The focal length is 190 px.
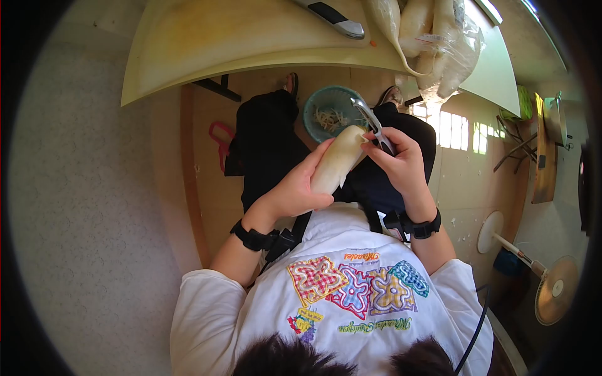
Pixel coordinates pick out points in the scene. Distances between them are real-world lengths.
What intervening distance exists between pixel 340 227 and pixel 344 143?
0.490 feet

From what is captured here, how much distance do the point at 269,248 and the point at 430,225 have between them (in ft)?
0.950

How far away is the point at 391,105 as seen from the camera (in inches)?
32.68

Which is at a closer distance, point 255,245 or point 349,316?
point 349,316

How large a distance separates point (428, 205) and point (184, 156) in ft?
3.695

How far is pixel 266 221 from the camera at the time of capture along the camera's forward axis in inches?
12.18

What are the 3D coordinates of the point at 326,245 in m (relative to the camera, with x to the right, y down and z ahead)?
(0.044, 0.095, 0.306)

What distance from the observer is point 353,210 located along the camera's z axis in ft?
1.240

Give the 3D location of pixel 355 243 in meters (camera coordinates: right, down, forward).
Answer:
(0.093, 0.093, 0.307)

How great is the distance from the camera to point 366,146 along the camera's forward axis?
273 mm

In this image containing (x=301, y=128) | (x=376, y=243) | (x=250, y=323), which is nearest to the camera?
(x=250, y=323)

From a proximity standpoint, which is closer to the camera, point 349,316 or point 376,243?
point 349,316

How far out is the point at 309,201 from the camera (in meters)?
0.283

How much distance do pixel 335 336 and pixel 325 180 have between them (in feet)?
0.723

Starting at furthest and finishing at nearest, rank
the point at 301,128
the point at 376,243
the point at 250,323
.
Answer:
the point at 301,128 → the point at 376,243 → the point at 250,323

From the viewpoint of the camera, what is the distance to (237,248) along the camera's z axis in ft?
1.039

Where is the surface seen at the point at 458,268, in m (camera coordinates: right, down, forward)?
(0.284, 0.144, 0.232)

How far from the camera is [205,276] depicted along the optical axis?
26.4 centimetres

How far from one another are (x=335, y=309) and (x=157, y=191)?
3.115ft

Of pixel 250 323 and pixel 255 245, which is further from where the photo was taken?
pixel 255 245

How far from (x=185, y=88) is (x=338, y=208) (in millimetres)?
1091

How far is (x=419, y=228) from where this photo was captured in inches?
10.84

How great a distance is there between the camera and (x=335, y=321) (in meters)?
0.179
